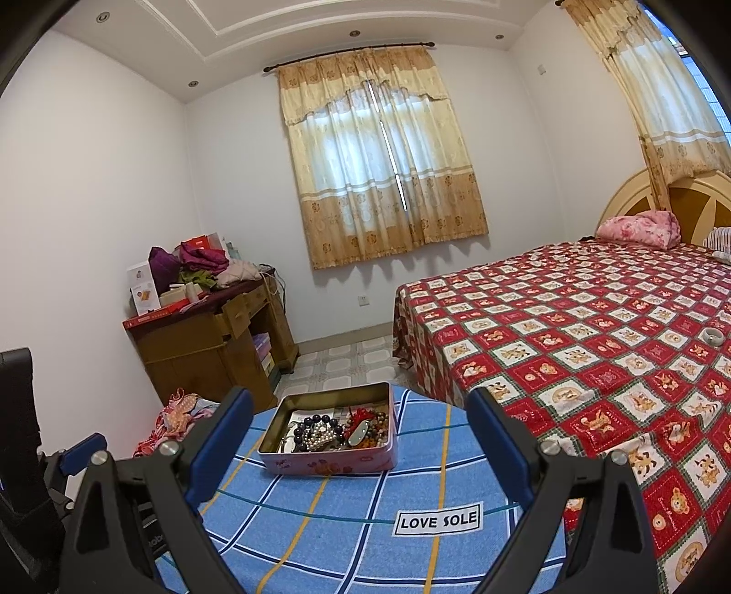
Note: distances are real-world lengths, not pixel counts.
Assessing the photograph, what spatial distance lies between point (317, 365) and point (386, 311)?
73.9 centimetres

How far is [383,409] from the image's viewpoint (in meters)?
0.452

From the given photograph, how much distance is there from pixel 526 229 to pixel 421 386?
6.229 feet

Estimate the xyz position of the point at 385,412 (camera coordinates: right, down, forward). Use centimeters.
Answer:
(4.7, 16.8, 44.2)

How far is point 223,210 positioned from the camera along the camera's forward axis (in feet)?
6.828

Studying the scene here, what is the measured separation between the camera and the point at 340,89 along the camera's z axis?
1815 millimetres

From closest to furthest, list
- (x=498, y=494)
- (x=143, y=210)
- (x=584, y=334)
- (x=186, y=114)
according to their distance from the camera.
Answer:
(x=498, y=494)
(x=584, y=334)
(x=143, y=210)
(x=186, y=114)

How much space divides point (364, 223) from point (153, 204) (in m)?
1.598

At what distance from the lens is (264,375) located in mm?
1539

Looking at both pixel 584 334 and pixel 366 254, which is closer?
pixel 584 334

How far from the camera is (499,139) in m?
1.930

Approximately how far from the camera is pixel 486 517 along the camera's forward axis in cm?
20.8

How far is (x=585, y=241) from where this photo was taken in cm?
138.1

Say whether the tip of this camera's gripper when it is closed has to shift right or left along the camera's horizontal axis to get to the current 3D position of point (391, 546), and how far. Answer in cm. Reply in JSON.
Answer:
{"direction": "right", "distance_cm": 3.5}

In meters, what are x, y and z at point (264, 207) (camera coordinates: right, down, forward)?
(-0.756, -0.858, 2.103)

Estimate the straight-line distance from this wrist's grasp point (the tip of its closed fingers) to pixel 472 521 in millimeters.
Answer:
232

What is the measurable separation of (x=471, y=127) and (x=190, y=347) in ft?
8.701

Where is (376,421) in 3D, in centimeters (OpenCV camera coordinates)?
(2.9, 16.1, 38.8)

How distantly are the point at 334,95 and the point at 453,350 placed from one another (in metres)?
2.282

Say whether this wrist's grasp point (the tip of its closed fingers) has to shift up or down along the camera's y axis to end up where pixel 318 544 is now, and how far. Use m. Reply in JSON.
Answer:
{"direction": "down", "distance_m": 0.225}

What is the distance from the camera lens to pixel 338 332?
2419mm

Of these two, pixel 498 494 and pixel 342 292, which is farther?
pixel 342 292

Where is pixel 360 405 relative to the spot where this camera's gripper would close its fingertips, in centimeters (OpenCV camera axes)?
(0.6, 13.0, 34.8)

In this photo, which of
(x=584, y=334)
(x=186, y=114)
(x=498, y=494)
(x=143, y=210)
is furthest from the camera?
(x=186, y=114)

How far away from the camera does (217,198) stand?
6.718 feet

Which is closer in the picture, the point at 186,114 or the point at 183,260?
the point at 183,260

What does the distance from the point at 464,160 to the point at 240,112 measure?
2.005 meters
